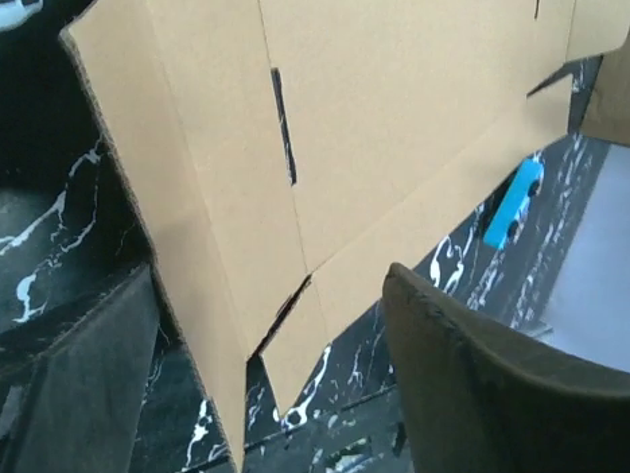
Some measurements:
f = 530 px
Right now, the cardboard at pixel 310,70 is 123 millimetres from the gripper tips.
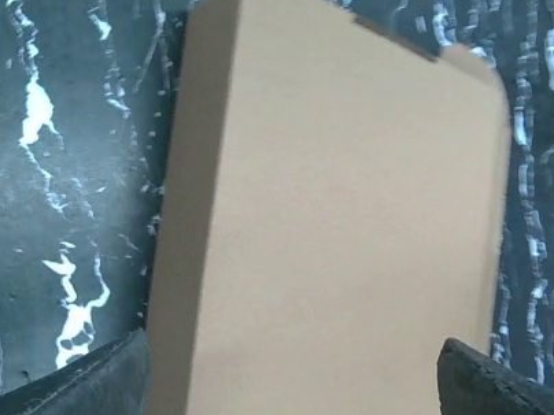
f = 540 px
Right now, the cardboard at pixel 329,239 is 114 millimetres from the gripper tips.
